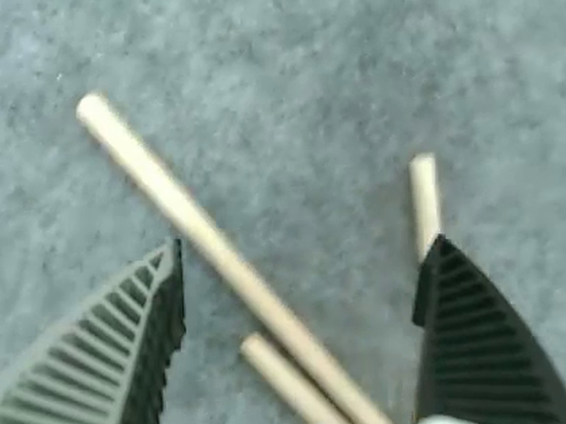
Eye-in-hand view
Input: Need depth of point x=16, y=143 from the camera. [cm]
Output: 13.0 centimeters
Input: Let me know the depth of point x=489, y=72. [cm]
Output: 16.9 centimeters
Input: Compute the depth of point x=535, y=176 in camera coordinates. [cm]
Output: 17.9 centimeters
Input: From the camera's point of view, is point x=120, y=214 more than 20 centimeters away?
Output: nope
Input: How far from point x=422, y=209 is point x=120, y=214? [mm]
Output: 79 millimeters
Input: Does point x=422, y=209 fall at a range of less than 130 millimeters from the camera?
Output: nope
